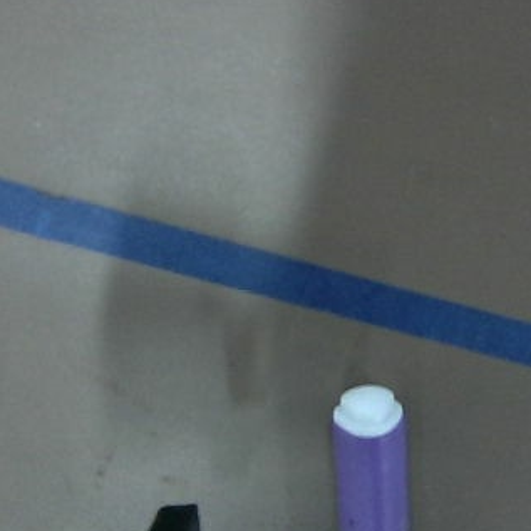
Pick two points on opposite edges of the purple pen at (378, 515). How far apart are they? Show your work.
Actual size ~ 1.6 cm
Edges: (338, 517), (407, 515)
Size in pixels = sqrt((407 - 338)**2 + (517 - 515)**2) = 69 px
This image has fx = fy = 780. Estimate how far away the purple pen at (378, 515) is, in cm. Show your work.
Depth = focal length * actual size / size in pixels = 780 * 1.6 / 69 = 18.1 cm
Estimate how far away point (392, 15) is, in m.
0.156
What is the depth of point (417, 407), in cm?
18.0
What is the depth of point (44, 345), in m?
0.170
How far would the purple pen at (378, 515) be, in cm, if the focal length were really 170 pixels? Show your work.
Depth = focal length * actual size / size in pixels = 170 * 1.6 / 69 = 3.9 cm
